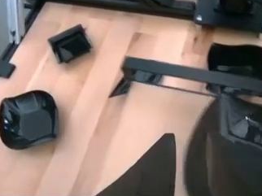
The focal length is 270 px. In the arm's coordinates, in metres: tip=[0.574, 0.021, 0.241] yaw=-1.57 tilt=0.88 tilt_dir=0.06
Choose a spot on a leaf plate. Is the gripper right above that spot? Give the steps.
Leaf plate: pixel (255, 146)
Where the gripper would land: (192, 182)
Offset right in the image ≈ 0.043 m
Offset up in the image ≈ 0.023 m
Image right, in the arm's axes = (cos(yaw), sin(yaw)) = (cos(-1.57), sin(-1.57)) = (0.001, -1.000)
Image up, in the arm's axes = (-sin(yaw), cos(yaw)) = (1.000, 0.001)
Move = offset right * image right + offset up * image up = 0.043 * (0.001, -1.000) + 0.023 * (1.000, 0.001) = (0.023, -0.043) m
Target = tip + move = (0.574, 0.021) + (0.023, -0.043) = (0.597, -0.022) m
Length of the move = sqrt(0.023^2 + (-0.043)^2) = 0.049 m
Lined up (within 0.02 m)? 0.049 >= 0.02, so no
